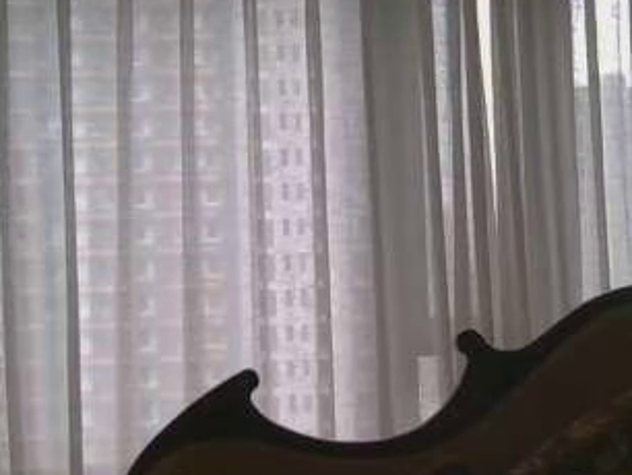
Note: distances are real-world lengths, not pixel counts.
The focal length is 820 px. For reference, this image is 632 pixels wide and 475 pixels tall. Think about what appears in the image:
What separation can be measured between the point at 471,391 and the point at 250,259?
0.87 m

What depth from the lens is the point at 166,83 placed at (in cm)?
257.2

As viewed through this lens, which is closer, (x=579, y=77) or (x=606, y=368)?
(x=606, y=368)

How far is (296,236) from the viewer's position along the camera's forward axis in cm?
254.6

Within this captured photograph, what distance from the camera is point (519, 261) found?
2610 millimetres

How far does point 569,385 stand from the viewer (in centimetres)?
191.2

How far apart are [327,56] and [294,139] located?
0.936ft

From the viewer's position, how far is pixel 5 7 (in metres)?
2.56

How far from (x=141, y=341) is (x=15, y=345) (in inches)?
14.65

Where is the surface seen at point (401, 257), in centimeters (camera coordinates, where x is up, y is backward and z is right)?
(-6.4, -256.5, 26.9)

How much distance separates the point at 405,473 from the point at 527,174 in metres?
1.25

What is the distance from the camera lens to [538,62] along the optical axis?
2.71m

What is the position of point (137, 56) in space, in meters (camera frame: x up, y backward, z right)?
(0.552, -2.576, -0.549)

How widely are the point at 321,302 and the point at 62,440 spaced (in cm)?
88.4

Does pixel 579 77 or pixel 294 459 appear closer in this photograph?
pixel 294 459

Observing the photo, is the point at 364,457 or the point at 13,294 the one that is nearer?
the point at 364,457

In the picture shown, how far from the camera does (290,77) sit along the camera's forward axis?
2.61 m

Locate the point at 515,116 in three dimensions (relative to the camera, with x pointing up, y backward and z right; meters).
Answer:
(0.392, -2.674, 0.650)

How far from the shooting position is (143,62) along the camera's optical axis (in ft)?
8.45

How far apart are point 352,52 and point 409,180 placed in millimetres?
444

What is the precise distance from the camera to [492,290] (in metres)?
2.58
